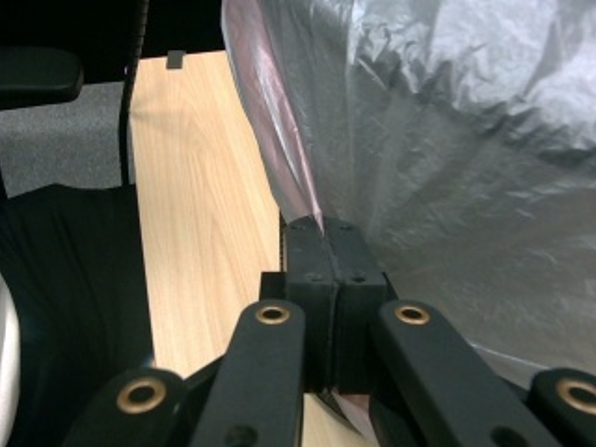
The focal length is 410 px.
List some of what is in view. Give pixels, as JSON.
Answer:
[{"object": "bag", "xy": [468, 140]}]

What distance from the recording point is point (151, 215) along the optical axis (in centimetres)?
38.7

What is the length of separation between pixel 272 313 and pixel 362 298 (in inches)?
0.75

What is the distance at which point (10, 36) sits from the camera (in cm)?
119.9

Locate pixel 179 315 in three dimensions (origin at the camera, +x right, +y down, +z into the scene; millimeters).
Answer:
(-96, 75, 325)

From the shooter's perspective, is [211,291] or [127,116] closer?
[211,291]

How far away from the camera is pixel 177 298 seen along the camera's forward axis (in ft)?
1.097

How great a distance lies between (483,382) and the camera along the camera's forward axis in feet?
0.183

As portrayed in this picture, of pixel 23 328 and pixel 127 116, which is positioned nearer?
pixel 23 328

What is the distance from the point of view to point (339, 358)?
0.084 meters

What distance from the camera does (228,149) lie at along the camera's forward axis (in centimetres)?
45.3

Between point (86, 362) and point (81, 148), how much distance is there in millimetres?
1158

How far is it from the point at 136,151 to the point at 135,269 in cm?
13.0

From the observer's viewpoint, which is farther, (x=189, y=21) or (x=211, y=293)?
(x=189, y=21)

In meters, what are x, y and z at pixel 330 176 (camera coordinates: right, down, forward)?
(0.010, -0.015, 0.130)

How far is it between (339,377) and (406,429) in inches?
0.87

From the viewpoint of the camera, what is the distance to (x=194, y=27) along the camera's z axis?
1.228m

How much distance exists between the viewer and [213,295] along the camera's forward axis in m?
0.340
